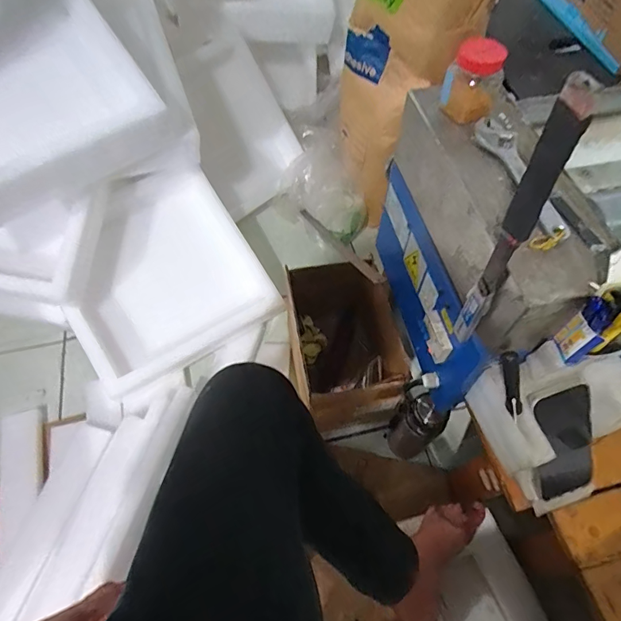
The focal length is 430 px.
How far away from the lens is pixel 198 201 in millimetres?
1011

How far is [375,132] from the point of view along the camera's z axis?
113.9cm

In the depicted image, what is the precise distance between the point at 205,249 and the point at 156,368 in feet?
1.01

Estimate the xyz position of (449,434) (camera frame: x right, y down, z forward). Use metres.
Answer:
(0.330, 0.294, 1.027)

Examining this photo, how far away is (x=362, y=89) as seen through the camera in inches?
44.20

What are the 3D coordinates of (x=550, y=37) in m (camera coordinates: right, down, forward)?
(0.656, -0.745, 1.178)

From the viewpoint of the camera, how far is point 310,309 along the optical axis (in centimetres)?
104.5

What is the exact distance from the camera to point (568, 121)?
30.5 cm

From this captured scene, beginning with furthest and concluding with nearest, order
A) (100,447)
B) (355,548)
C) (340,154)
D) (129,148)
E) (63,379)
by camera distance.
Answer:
(340,154) → (63,379) → (100,447) → (129,148) → (355,548)

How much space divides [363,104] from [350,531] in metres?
0.99

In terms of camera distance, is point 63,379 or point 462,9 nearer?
point 462,9

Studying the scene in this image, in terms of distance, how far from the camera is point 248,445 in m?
0.56

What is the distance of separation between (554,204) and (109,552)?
901mm

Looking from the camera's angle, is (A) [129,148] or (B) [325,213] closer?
(A) [129,148]

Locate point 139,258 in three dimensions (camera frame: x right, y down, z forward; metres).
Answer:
(-0.415, -0.126, 1.045)

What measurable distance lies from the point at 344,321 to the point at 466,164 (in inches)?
24.44

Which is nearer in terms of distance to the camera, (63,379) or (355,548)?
(355,548)

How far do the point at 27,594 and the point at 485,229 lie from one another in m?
0.94

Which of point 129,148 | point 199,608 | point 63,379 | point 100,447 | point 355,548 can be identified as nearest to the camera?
point 199,608

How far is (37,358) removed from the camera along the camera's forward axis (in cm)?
107.4

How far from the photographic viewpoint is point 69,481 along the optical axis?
875 millimetres

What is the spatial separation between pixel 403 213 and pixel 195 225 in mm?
548

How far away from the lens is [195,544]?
506 millimetres
